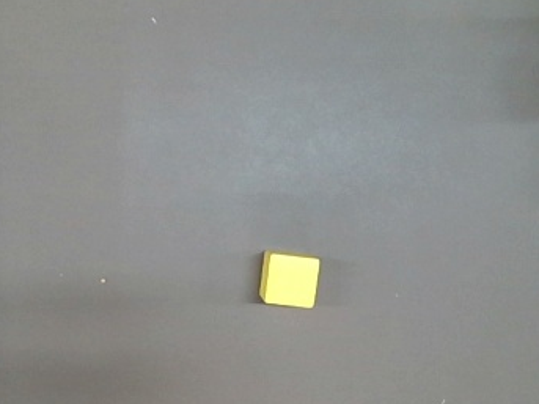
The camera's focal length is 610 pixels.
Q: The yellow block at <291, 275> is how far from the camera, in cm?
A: Approximately 60.9 cm.
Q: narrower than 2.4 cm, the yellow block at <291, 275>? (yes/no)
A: No
